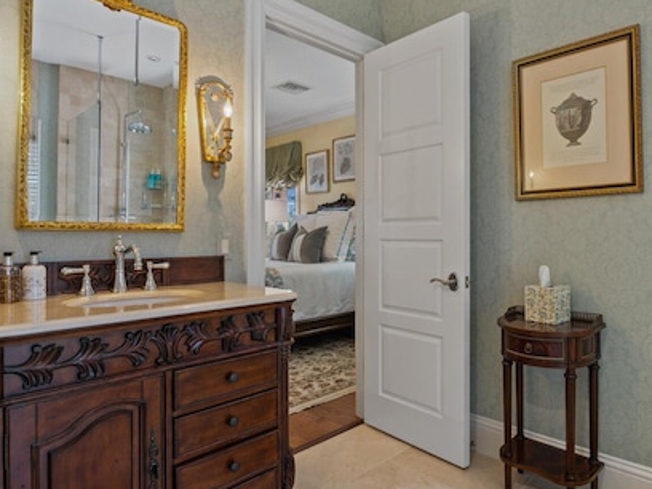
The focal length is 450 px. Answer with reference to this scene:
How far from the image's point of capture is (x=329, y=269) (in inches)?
182

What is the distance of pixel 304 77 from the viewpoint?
4972mm

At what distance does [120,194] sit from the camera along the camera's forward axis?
204cm

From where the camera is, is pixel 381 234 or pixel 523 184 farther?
pixel 381 234

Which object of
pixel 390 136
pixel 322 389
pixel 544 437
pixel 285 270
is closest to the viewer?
pixel 544 437

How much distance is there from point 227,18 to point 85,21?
25.4 inches

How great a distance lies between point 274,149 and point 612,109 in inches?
225

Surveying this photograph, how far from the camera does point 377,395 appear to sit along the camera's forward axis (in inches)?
109

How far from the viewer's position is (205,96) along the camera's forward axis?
224 centimetres

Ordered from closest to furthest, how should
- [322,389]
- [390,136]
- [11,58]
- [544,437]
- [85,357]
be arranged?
1. [85,357]
2. [11,58]
3. [544,437]
4. [390,136]
5. [322,389]

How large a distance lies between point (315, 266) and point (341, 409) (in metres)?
1.83

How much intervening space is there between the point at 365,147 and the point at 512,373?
1.59 metres

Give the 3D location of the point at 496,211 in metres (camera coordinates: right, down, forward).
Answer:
(0.95, -0.18, 2.40)

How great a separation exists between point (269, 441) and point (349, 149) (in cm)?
479

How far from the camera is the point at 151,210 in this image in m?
2.11

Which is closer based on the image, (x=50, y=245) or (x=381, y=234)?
(x=50, y=245)

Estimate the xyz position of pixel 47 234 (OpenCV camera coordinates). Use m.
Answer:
(-1.05, -0.04, 1.87)

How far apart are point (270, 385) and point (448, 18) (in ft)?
7.20

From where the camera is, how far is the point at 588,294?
6.68 ft

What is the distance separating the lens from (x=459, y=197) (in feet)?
7.49

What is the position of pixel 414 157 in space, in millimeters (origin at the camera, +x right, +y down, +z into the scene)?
(513, -494, 2525)

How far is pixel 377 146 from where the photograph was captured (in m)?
2.76

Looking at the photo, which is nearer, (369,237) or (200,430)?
(200,430)
